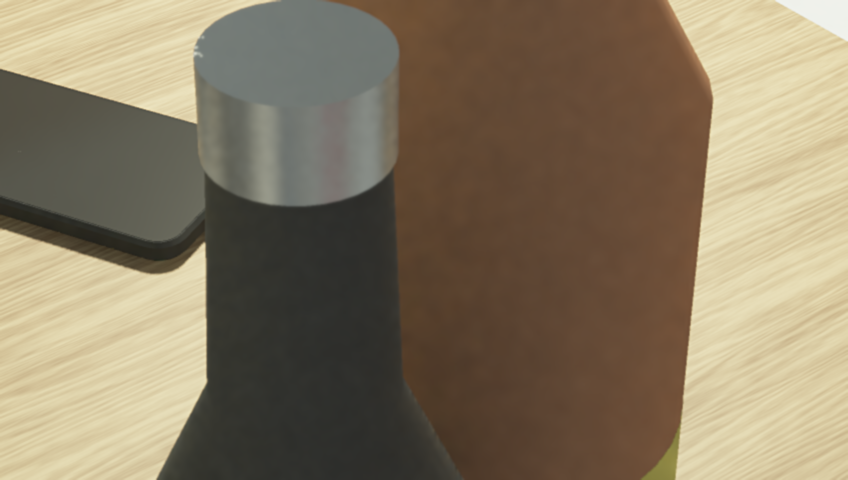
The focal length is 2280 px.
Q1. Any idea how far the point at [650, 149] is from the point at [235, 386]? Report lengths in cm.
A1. 10.9

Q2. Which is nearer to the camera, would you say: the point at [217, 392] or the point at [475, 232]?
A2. point at [217, 392]

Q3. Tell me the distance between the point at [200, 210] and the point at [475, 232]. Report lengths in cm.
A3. 39.4

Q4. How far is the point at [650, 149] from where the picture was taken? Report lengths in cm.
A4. 42.6

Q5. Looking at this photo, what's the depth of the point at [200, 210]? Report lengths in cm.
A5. 80.3

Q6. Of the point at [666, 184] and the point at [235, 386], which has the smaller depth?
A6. point at [235, 386]

